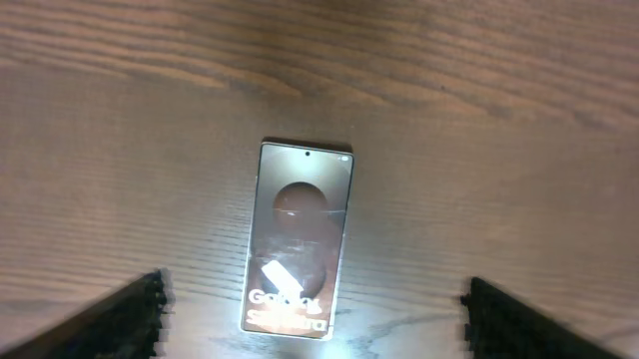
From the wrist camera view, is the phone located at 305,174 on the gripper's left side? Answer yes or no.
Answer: Yes.
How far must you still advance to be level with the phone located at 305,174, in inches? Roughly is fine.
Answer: 7 inches ahead.
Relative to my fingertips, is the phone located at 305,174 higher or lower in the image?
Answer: In the image, the phone located at 305,174 appears higher than the fingertips.
